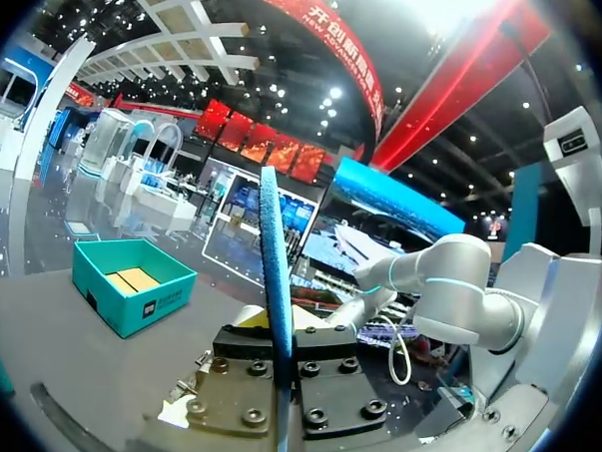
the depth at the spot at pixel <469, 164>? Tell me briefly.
Close to 4.34 m.

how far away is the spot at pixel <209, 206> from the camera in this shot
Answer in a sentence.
The camera is 5.76 m from the spot at pixel <209, 206>.

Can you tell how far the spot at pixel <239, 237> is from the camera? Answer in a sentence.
The spot at pixel <239, 237> sits about 5.37 m away.

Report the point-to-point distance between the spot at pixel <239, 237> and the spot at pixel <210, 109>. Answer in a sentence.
It comes to 4.77 m.

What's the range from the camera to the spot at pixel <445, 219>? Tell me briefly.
About 2.31 m from the camera.

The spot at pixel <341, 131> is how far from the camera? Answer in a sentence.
The camera is 6.10 m from the spot at pixel <341, 131>.

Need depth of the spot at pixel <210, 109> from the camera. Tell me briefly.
Looks like 6.13 m.

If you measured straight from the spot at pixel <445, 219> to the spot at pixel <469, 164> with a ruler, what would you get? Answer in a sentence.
The distance is about 3.86 m.

